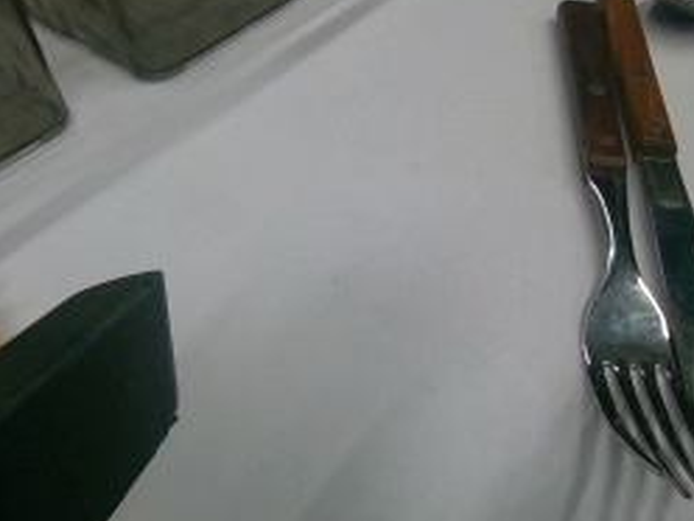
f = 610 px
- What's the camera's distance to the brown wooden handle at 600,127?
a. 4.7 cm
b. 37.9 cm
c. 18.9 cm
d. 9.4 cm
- c.
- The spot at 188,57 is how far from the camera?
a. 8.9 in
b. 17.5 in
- a.
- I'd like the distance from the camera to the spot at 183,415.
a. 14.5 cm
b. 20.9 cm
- a.
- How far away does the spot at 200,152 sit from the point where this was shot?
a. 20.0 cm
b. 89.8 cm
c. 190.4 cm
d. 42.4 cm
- a.
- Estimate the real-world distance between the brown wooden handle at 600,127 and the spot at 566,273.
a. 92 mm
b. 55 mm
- b.
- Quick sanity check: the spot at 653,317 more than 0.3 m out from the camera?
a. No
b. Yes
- a.
